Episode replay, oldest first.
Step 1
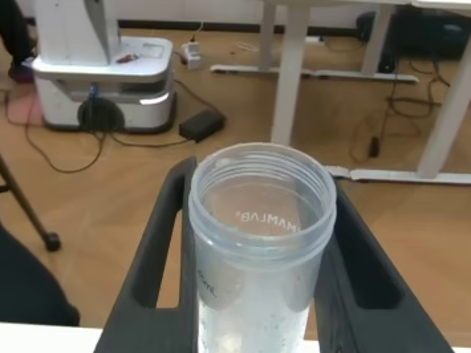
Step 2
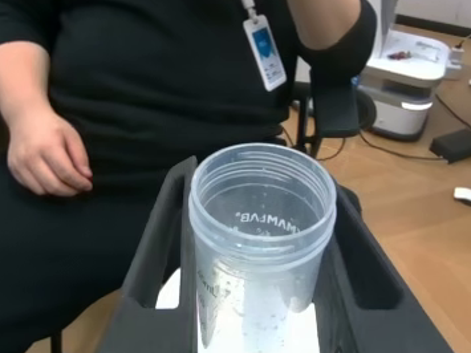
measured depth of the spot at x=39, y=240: 0.52 m
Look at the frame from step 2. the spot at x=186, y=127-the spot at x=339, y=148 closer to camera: the spot at x=186, y=127
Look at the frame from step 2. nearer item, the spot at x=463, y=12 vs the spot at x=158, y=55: the spot at x=158, y=55
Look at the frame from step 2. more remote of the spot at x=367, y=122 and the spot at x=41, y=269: the spot at x=367, y=122
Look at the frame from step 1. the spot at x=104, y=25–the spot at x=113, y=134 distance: 0.46 m
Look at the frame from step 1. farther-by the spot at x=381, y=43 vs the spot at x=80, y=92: 0.59 m
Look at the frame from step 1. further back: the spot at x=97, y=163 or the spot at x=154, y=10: the spot at x=154, y=10
